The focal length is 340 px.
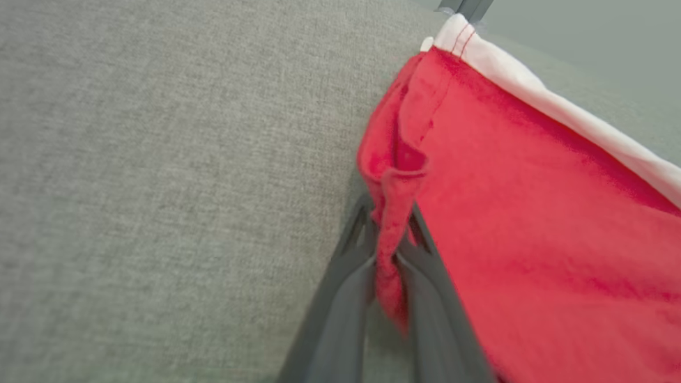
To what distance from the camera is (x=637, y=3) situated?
439 mm

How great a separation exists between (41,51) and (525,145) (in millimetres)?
215

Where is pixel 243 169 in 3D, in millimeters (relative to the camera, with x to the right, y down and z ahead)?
(-34, -8, 124)

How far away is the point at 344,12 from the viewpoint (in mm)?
199

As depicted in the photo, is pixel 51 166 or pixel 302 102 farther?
pixel 302 102

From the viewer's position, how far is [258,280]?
10.6 cm

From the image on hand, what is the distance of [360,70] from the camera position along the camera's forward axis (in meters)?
0.171

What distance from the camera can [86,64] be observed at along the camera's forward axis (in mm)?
134

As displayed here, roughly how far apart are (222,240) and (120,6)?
124 millimetres

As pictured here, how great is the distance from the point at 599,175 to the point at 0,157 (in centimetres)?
24.9

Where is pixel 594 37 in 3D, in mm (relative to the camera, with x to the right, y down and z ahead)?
(400, -245, 489)

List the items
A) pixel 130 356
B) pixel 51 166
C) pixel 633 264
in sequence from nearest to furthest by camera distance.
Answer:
pixel 130 356
pixel 51 166
pixel 633 264

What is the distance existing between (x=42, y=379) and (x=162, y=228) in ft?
0.145

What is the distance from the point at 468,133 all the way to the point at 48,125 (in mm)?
169

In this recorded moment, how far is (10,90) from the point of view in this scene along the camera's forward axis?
0.122m

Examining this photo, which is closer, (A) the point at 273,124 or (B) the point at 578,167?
(A) the point at 273,124

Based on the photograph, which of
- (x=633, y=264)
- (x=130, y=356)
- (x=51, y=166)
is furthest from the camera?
(x=633, y=264)

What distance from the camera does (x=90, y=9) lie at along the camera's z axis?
15.1 cm

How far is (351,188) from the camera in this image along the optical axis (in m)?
0.128

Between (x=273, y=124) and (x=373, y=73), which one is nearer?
(x=273, y=124)

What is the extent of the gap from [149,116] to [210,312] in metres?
0.075

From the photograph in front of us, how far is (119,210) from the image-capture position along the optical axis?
108 millimetres

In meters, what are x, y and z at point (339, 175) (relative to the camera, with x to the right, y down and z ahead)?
(0.000, -0.006, 0.132)
